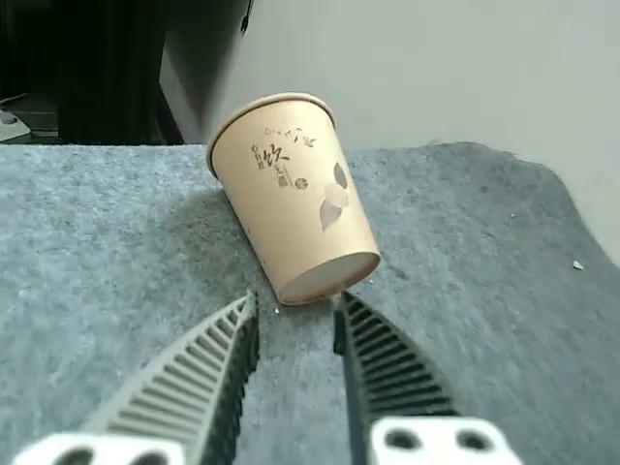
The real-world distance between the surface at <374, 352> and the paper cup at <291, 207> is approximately 0.10 m.
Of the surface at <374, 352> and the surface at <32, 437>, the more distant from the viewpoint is the surface at <32, 437>.
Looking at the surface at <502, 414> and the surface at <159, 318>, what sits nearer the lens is the surface at <159, 318>.
